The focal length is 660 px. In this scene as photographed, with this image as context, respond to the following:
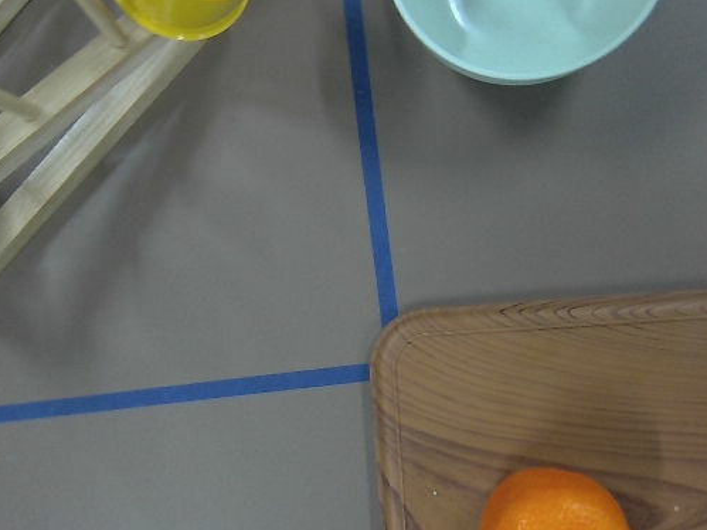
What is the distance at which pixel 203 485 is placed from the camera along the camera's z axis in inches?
14.68

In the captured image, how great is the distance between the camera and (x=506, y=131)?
0.364 metres

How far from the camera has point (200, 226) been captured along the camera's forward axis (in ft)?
1.254

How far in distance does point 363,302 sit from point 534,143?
128 mm

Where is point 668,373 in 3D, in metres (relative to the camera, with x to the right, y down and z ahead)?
(0.161, 0.056, 0.335)

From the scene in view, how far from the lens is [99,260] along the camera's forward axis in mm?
388

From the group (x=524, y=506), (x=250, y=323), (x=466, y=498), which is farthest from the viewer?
(x=250, y=323)

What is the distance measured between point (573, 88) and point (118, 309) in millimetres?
285

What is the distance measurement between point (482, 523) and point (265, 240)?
19.0cm

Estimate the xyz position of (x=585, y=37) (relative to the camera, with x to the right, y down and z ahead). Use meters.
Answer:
(0.119, -0.117, 0.342)

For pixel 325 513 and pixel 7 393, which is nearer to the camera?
pixel 325 513

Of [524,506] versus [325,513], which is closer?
[524,506]

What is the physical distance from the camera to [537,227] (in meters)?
0.359

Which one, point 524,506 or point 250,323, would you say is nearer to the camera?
point 524,506

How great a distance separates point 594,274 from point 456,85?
128mm

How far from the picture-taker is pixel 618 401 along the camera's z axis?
337 millimetres

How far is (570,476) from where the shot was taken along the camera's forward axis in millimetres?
312

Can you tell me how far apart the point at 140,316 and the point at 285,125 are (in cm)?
13.9

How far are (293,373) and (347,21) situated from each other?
201mm

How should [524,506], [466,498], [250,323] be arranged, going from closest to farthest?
[524,506] < [466,498] < [250,323]

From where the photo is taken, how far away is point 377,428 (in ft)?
1.159

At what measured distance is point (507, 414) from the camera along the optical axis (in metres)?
0.343

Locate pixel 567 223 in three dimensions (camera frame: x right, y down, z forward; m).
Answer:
(0.116, -0.023, 0.358)
